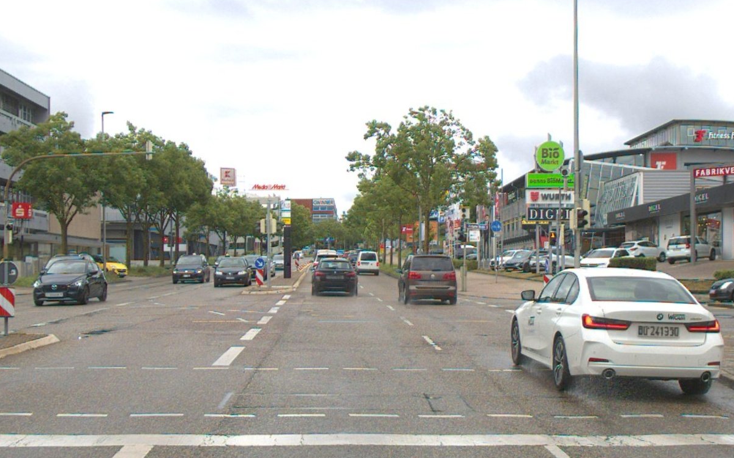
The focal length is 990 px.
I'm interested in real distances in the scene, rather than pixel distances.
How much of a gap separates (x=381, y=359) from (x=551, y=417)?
17.4 feet

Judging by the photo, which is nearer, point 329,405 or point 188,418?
point 188,418

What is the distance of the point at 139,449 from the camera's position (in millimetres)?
7586

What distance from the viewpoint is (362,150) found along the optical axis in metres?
61.4

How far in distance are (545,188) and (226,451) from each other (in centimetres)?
5582

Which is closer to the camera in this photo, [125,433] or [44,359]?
[125,433]

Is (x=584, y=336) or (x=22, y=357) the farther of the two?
(x=22, y=357)

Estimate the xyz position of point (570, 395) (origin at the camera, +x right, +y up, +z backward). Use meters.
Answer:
(2.30, -1.80, -11.16)

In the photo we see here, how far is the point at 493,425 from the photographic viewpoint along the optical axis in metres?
9.02

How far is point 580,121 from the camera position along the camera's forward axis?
99.5 feet

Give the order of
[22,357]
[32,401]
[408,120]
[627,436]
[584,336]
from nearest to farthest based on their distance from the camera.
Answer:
[627,436], [32,401], [584,336], [22,357], [408,120]

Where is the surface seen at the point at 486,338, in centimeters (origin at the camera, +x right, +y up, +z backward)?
(223, -195, -1845)

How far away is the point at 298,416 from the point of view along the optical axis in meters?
9.22

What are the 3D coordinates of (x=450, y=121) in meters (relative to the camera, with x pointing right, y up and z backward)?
(5.23, 6.40, -61.82)

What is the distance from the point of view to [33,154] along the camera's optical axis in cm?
5728

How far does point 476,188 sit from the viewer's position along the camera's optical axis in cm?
6060

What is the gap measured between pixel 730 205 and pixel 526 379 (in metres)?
57.4

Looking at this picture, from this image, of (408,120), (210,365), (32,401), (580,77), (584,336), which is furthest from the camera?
(408,120)

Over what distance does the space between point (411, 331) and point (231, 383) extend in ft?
27.8

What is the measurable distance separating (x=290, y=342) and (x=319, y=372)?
4.28 metres

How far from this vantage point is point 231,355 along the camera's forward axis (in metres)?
14.8

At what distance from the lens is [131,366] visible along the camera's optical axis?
13.1 meters

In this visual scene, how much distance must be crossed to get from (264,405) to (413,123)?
48373 mm
